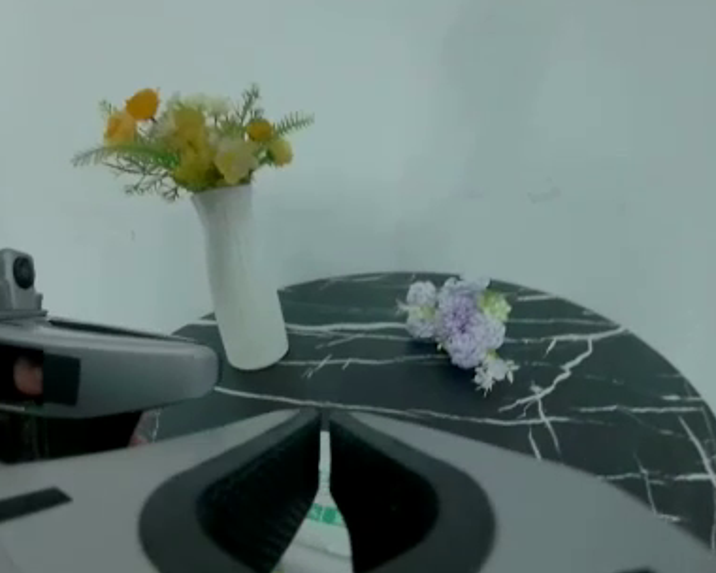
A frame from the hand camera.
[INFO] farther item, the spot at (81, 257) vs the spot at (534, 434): the spot at (81, 257)
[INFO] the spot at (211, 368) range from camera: 12 centimetres
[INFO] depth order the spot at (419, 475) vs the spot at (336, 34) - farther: the spot at (336, 34)
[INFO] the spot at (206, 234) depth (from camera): 31 centimetres
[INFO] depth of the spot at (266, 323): 36 centimetres
